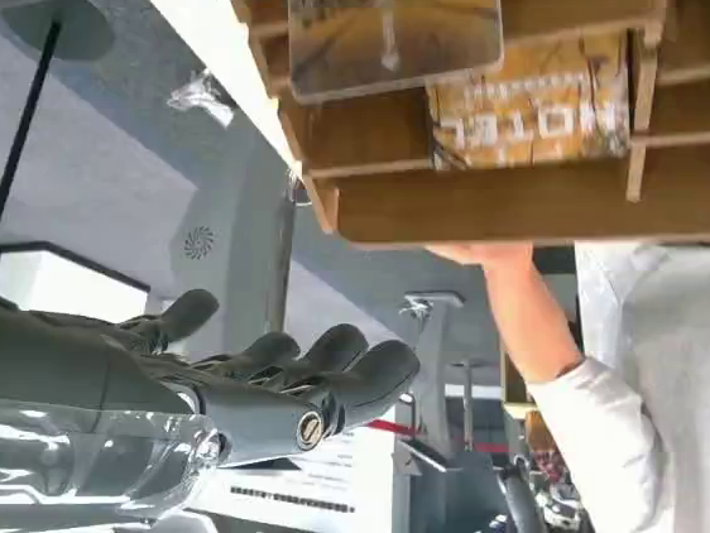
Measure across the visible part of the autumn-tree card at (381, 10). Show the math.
True size ~ 5.6 cm
Endpoints: (289, 15), (500, 5)
Size in the image = sqrt((500 - 289)**2 + (15 - 5)**2) = 211 px
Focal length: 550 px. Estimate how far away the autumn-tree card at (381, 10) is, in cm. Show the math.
Distance = focal length * true size / size in the image = 550 * 5.6 / 211 = 14.6 cm
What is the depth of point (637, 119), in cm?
15.1
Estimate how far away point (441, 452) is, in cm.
254.6
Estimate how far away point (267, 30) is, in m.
0.16
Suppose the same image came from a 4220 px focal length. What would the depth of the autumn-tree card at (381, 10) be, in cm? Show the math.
Distance = focal length * true size / size in the image = 4220 * 5.6 / 211 = 112.0 cm
